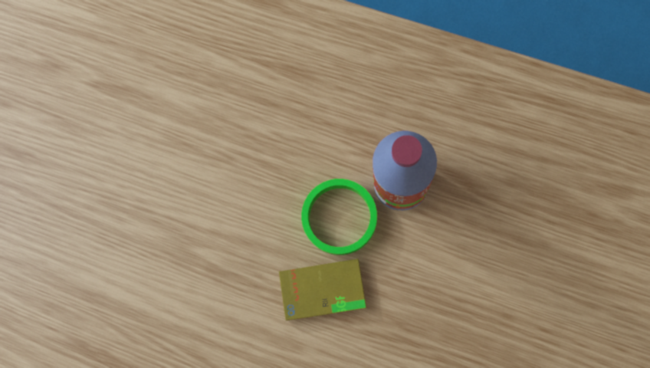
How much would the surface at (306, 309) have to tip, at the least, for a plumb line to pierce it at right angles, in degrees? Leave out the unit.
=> 0
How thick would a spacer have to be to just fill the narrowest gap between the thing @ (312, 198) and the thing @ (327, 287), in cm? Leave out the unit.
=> 0.8
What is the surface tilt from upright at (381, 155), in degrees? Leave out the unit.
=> 30
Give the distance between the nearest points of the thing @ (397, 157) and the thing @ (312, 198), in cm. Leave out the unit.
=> 0.8
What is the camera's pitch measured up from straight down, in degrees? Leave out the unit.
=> 11
